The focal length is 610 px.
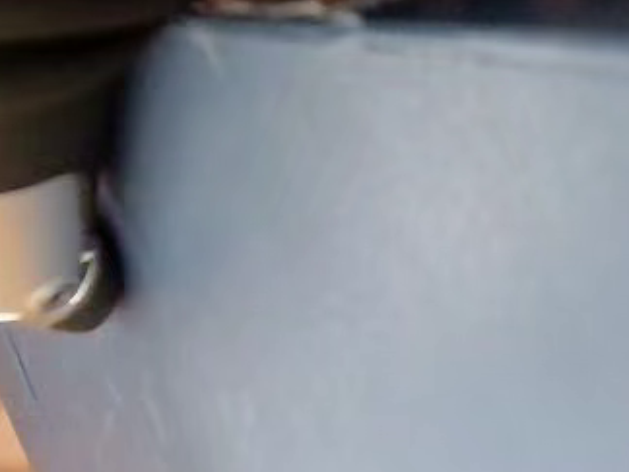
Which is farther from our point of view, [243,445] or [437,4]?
[243,445]

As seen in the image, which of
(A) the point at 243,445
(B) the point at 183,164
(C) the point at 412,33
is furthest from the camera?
(A) the point at 243,445

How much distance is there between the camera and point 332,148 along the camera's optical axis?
0.066m

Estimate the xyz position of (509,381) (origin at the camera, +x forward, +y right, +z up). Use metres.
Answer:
(0.065, 0.021, -0.015)

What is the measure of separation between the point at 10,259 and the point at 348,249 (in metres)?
0.045

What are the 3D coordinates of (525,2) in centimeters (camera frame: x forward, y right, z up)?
(5.7, 2.0, 2.2)

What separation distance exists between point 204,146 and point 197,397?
0.046 m

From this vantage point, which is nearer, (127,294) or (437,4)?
(437,4)

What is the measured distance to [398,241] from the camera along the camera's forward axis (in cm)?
6.4

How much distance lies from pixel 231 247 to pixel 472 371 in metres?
0.033

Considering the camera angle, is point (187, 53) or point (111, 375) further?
point (111, 375)

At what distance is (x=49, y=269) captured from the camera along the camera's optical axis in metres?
0.086

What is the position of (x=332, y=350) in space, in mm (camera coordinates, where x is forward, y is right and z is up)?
(83, 3, -15)

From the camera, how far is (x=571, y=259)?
0.176 ft

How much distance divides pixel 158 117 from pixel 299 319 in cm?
3.2

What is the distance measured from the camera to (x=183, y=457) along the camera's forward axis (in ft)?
0.358

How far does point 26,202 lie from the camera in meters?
0.077

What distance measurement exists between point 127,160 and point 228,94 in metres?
0.021

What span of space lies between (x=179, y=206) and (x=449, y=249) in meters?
0.037

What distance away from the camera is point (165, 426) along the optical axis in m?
0.110

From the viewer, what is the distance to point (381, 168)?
0.200 feet

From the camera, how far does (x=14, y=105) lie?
0.213 ft

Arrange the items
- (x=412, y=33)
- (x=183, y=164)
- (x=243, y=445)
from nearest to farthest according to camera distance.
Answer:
1. (x=412, y=33)
2. (x=183, y=164)
3. (x=243, y=445)
